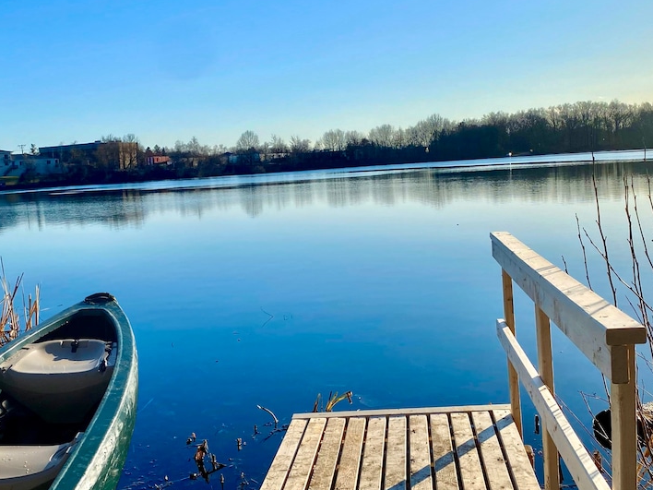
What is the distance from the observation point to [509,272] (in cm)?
344

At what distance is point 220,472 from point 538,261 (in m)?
3.66

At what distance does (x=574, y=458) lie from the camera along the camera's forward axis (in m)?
2.17

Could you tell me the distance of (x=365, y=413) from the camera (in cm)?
420

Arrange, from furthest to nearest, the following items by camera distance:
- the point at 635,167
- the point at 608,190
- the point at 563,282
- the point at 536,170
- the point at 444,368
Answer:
the point at 536,170 > the point at 635,167 > the point at 608,190 > the point at 444,368 > the point at 563,282

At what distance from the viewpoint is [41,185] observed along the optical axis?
7706 cm

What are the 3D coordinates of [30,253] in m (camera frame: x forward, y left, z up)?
(20.45, 9.36, -0.25)

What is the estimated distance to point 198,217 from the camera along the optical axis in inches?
1173

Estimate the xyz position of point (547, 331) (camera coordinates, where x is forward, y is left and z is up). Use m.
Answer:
(3.02, -1.01, -0.39)

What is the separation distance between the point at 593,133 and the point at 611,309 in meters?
3.37

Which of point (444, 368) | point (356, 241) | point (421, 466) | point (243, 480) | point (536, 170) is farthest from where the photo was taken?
point (536, 170)

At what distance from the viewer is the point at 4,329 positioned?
8248 millimetres

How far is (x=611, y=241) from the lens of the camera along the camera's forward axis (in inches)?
589

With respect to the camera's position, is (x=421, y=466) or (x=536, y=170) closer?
(x=421, y=466)

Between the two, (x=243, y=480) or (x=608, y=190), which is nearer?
(x=243, y=480)

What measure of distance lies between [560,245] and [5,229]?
24.3 metres

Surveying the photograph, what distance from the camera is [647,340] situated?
1.70 metres

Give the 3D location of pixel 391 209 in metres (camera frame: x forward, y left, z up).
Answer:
(27.26, -2.70, 1.48)

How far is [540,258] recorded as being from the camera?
9.79ft

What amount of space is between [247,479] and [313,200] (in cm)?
3033

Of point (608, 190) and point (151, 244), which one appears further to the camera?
point (608, 190)

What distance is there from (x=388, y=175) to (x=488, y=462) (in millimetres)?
54798

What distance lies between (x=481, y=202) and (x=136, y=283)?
1644 cm
